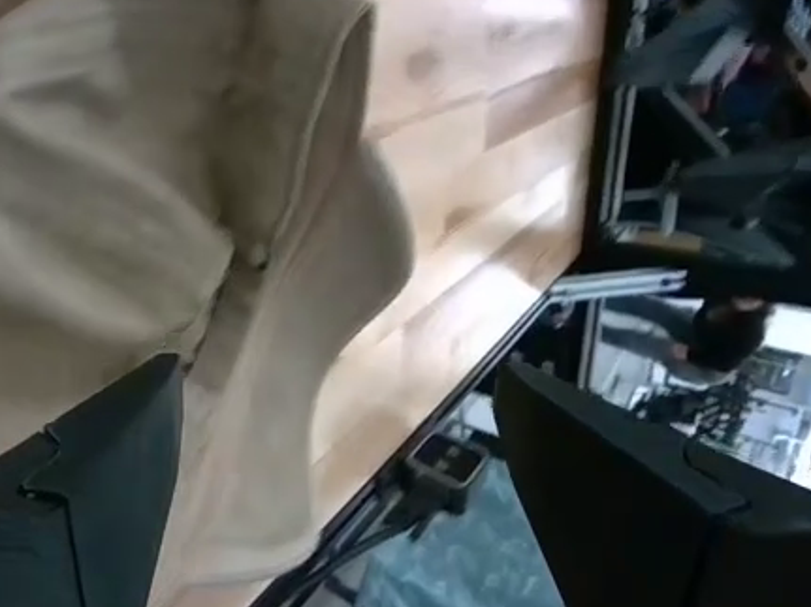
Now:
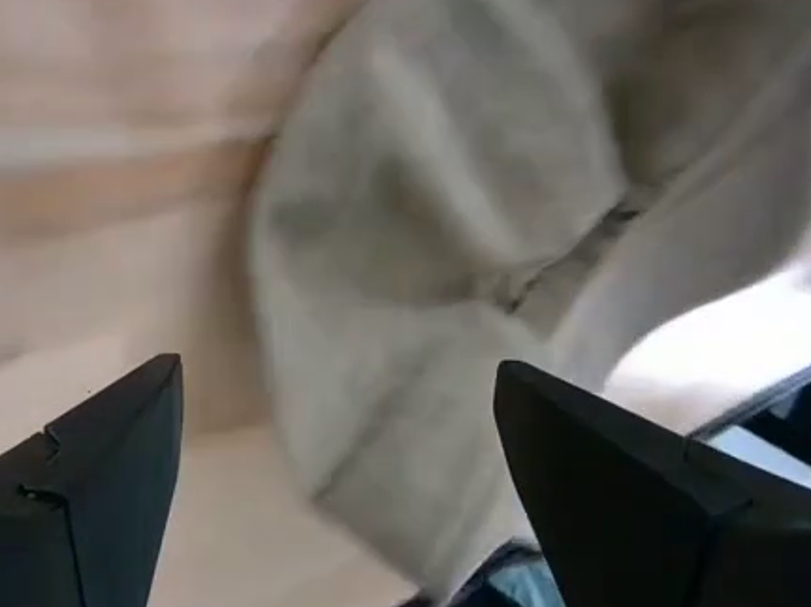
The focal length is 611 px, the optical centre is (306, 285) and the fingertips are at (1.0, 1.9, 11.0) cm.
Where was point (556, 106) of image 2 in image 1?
[134, 201]
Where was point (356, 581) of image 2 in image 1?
out of view
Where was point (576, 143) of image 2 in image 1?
[168, 225]
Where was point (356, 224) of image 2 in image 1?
out of view
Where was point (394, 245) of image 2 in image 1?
[14, 351]
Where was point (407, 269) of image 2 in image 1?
[44, 368]
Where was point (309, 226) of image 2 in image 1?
out of view
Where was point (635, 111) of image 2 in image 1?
[228, 183]
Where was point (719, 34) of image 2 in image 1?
[259, 119]
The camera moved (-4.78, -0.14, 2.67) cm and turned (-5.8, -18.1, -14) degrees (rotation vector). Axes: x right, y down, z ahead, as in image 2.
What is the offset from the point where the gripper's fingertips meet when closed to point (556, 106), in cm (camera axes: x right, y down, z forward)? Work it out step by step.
Match in image 1: (134, 201)
Lens distortion: small
Corrected for the turn = (134, 201) rotated by (5.8, 18.1, 14) degrees = (361, 125)
Parallax in x = 361 - 556 = -195 px
Pixels from centre = 361 - 306 = 55 px
Depth = (focal length * move right - pixels from centre * move ahead) / parallax = (611 * (-4.78) - 55 * 2.67) / (-195) = (-2920.58 - 146.85) / (-195) = -3067.43 / (-195) = 15.7 cm
Right of the camera = (x - centre x) * depth / focal length = (556 - 306) * 15.7 / 611 = 6.4 cm
Down from the camera = (y - centre y) * depth / focal length = (106 - 285) * 15.7 / 611 = -4.6 cm
Offset = (right, down, depth) - fingertips = (6.4, -4.6, 15.7) - (1.0, 1.9, 11.0) = (5.4, -6.5, 4.7) cm
Would the fingertips close on that exact spot? no
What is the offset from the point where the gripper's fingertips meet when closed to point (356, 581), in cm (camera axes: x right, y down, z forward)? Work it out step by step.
Match in image 1: out of view, so can't triangulate
Depth ≈ 25.6 cm
Right of the camera = (x - centre x) * depth / focal length = (356 - 306) * 25.6 / 611 = 2.1 cm
Down from the camera = (y - centre y) * depth / focal length = (581 - 285) * 25.6 / 611 = 12.4 cm
Offset = (right, down, depth) - fingertips = (2.1, 12.4, 25.6) - (1.0, 1.9, 11.0) = (1.1, 10.5, 14.6) cm
Would the fingertips close on that exact spot? no
